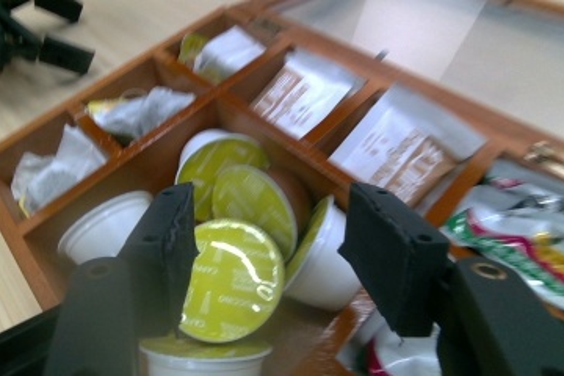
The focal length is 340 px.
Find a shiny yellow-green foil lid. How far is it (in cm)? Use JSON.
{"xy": [232, 281], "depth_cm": 14.5}
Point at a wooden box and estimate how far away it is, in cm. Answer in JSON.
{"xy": [2, 187], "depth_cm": 18.8}
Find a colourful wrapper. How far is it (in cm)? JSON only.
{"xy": [517, 215], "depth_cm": 14.0}
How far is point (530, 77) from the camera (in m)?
0.234
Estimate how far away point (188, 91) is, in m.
0.212
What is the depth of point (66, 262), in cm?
17.6
